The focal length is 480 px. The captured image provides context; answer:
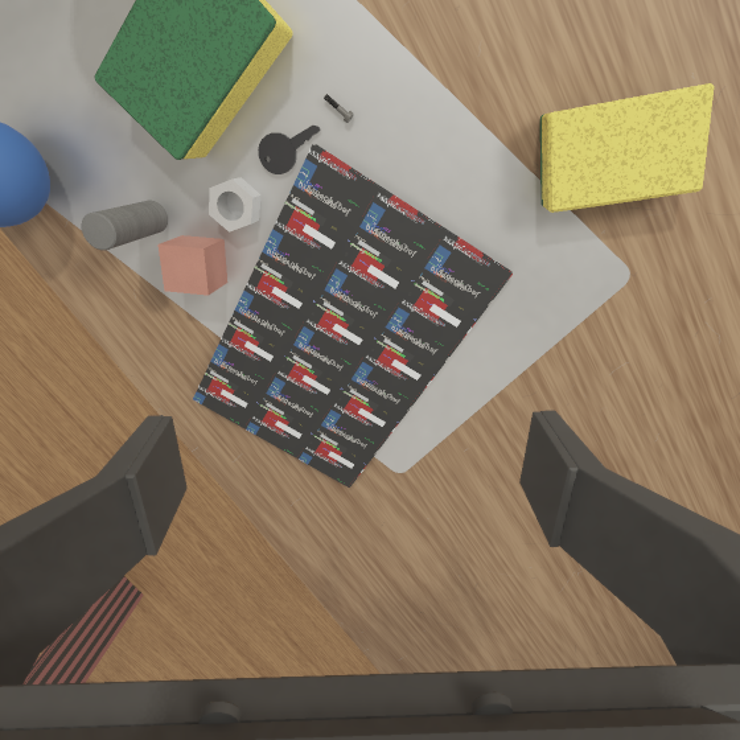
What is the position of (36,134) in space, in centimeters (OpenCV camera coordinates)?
(-25.0, -17.7, 35.9)

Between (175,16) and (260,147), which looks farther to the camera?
(260,147)

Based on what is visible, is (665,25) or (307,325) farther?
(307,325)

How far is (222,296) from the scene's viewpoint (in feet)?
1.295

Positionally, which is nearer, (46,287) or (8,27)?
(8,27)

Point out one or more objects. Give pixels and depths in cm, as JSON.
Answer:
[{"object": "cube", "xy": [193, 264], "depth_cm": 34.9}, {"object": "sponge", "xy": [625, 149], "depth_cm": 28.2}, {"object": "key", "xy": [283, 149], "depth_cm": 33.5}, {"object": "nut", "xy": [223, 210], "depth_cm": 35.4}, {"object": "book", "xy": [345, 320], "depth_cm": 37.7}, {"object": "cylinder", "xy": [123, 223], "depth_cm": 32.1}]

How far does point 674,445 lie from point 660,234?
6.96 inches

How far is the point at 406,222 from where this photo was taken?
0.338 m

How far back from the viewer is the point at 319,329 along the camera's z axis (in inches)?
15.13

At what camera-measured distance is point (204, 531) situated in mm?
1712

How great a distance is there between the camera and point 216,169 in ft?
1.152

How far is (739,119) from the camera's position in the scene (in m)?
0.293

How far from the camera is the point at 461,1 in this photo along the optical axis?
28.8cm

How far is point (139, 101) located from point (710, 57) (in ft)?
1.134

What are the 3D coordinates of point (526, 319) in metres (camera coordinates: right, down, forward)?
(0.119, -0.039, 0.365)

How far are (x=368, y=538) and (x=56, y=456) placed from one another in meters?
1.598

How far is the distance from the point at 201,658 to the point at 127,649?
349 mm

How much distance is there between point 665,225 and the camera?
1.065 feet
